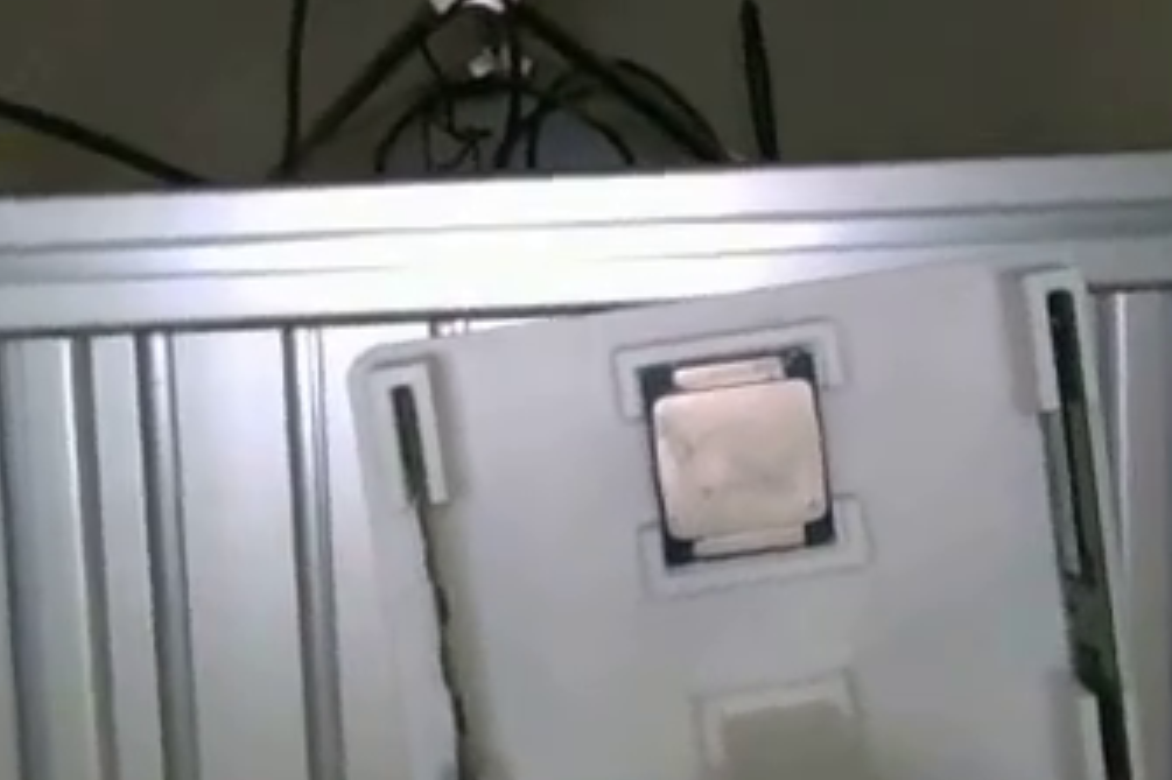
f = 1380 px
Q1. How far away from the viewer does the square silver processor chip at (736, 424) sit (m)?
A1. 0.353 meters

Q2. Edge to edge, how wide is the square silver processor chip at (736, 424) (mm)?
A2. 44 millimeters

